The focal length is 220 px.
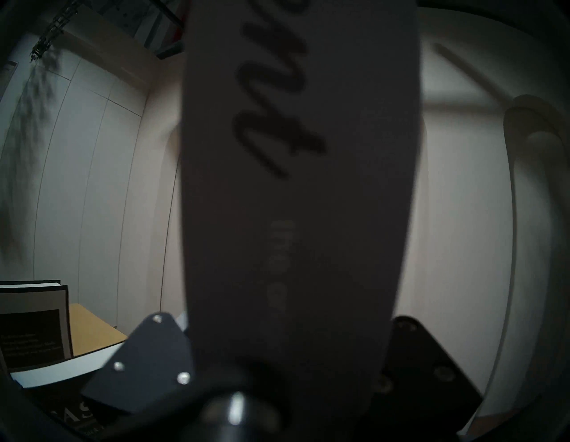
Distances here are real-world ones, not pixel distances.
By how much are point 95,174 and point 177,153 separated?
0.756 meters

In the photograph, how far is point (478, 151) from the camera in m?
1.044

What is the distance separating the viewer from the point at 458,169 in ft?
3.543

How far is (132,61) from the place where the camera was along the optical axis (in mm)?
1779

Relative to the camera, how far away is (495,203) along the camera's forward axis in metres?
0.986

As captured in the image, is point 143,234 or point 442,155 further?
point 143,234

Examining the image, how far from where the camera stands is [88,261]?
165.6cm

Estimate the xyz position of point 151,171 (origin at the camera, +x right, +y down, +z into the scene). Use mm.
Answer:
(-1206, -469, 1907)

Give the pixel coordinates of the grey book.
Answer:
(302, 185)

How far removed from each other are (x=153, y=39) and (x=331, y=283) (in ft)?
14.393

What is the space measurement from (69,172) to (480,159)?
2863 millimetres

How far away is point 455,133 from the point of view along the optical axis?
110.1cm

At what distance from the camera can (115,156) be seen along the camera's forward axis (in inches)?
72.02

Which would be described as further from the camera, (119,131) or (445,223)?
(119,131)

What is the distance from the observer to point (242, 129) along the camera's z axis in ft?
0.172

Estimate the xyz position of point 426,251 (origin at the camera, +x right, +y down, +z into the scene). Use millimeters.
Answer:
(784, 160, 1109)

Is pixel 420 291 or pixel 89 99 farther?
pixel 89 99

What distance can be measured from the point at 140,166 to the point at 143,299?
125.7cm
